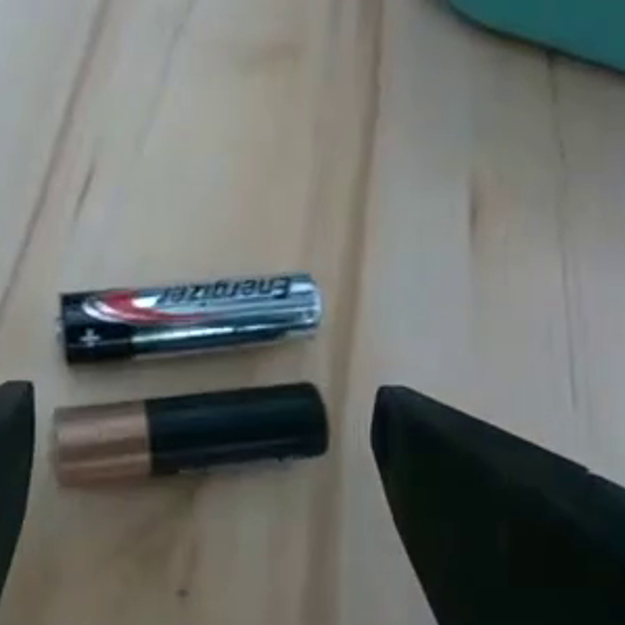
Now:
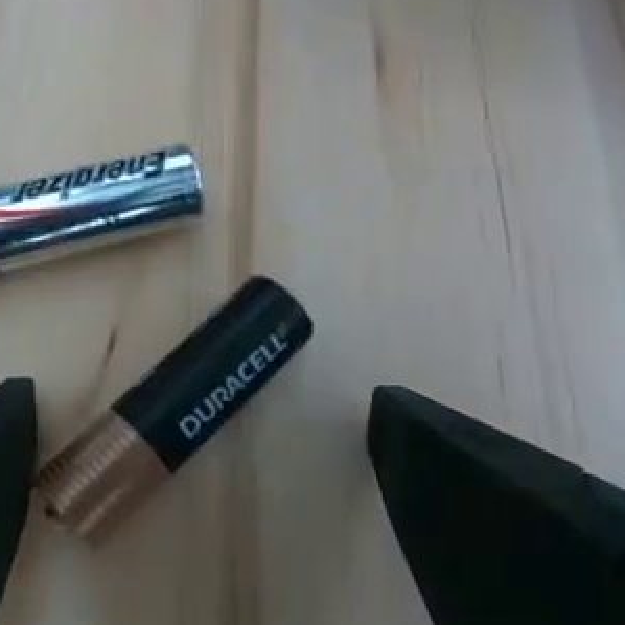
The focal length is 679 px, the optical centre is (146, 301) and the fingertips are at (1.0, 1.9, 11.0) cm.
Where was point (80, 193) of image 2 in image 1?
[215, 304]
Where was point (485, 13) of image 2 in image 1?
[569, 187]
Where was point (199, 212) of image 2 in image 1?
[314, 332]
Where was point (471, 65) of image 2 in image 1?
[553, 230]
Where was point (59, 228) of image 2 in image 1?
[193, 331]
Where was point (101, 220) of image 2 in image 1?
[230, 329]
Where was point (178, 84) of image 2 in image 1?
[297, 211]
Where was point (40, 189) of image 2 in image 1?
[182, 295]
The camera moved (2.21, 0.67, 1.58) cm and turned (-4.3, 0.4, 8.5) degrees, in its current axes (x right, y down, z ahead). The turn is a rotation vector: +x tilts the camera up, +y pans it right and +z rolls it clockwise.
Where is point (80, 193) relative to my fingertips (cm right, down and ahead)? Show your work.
In image 1: (215, 304)
Lens distortion: small
With the camera's turn undone = (215, 304) rotated by (4.3, -0.4, -8.5) degrees = (206, 243)
Shift in x = 206 - 80 = 126 px
Pixels from centre = 206 - 146 = 60 px
Depth = (focal length × move right - pixels from centre × move ahead) / shift = (679 × 2.21 - 60 × 1.58) / 126 = (1500.59 - 94.8) / 126 = 1405.79 / 126 = 11.2 cm
Right of the camera = (x - centre x) × depth / focal length = (80 - 146) × 11.2 / 679 = -1.1 cm
Down from the camera = (y - centre y) × depth / focal length = (193 - 301) × 11.2 / 679 = -1.8 cm
Offset = (right, down, depth) - fingertips = (-1.1, -1.8, 11.2) - (1.0, 1.9, 11.0) = (-2.1, -3.7, 0.2) cm
Would closing now pinch that exact spot? no
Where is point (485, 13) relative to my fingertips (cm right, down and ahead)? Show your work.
In image 1: (569, 187)
Lens distortion: small
With the camera's turn undone = (569, 187) rotated by (4.3, -0.4, -8.5) degrees = (545, 72)
Shift in x = 545 - 485 = 60 px
Pixels from centre = 545 - 146 = 399 px
Depth = (focal length × move right - pixels from centre × move ahead) / shift = (679 × 2.21 - 399 × 1.58) / 60 = (1500.59 - 630.42) / 60 = 870.17 / 60 = 14.5 cm
Right of the camera = (x - centre x) × depth / focal length = (485 - 146) × 14.5 / 679 = 7.2 cm
Down from the camera = (y - centre y) × depth / focal length = (13 - 301) × 14.5 / 679 = -6.2 cm
Offset = (right, down, depth) - fingertips = (7.2, -6.2, 14.5) - (1.0, 1.9, 11.0) = (6.2, -8.1, 3.5) cm
Would closing now pinch that exact spot? no
